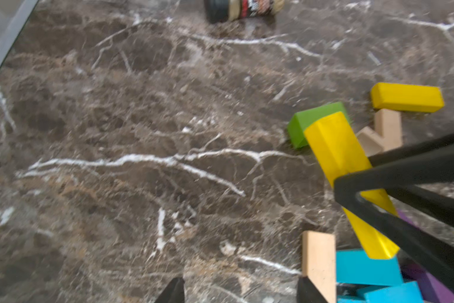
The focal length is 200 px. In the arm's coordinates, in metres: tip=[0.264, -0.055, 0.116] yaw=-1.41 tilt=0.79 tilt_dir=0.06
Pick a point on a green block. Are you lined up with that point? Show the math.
Green block: pixel (304, 118)
Where the gripper would land if lowered vertically: (229, 265)
Offset right in the image ≈ 0.080 m
Offset up in the image ≈ 0.143 m
Image right, in the arm's axes = (cos(yaw), sin(yaw)) = (cos(-1.41), sin(-1.41)) = (0.160, -0.987)
Image up, in the arm's axes = (-sin(yaw), cos(yaw)) = (0.987, 0.160)
Move = offset right · image right + offset up · image up = 0.080 · (0.160, -0.987) + 0.143 · (0.987, 0.160) = (0.154, -0.056) m
Goal = tip + move = (0.264, -0.055) + (0.154, -0.056) = (0.418, -0.111) m
Length of the move = √(0.154² + (-0.056)²) = 0.164 m
Lined up (within 0.02 m)? 0.164 ≥ 0.02, so no
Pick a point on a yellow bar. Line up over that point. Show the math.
Yellow bar: pixel (392, 96)
Where the gripper would land if lowered vertically: (229, 265)
Offset right in the image ≈ 0.211 m
Offset up in the image ≈ 0.192 m
Image right, in the arm's axes = (cos(yaw), sin(yaw)) = (cos(-1.41), sin(-1.41)) = (0.160, -0.987)
Image up, in the arm's axes = (-sin(yaw), cos(yaw)) = (0.987, 0.160)
Move = offset right · image right + offset up · image up = 0.211 · (0.160, -0.987) + 0.192 · (0.987, 0.160) = (0.223, -0.178) m
Goal = tip + move = (0.264, -0.055) + (0.223, -0.178) = (0.487, -0.233) m
Length of the move = √(0.223² + (-0.178)²) = 0.285 m
Lined up already (within 0.02 m)? 0.285 ≥ 0.02, so no
